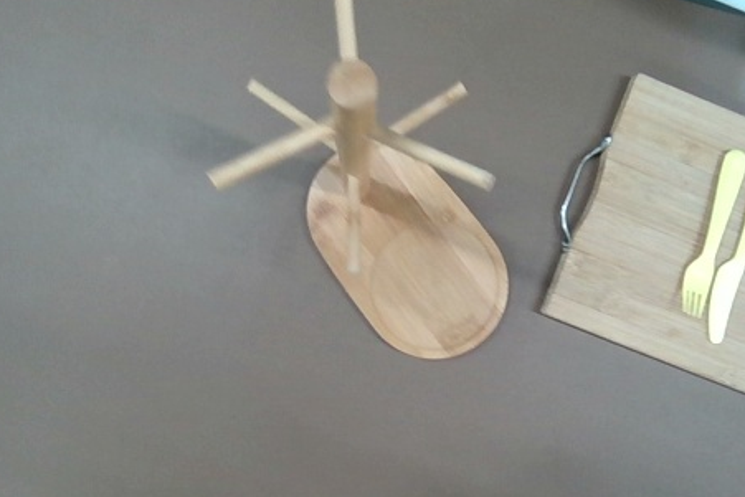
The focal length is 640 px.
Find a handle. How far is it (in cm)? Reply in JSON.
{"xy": [732, 169], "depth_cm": 58.7}
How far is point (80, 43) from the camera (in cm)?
59.0
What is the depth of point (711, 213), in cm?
59.0
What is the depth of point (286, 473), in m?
0.609
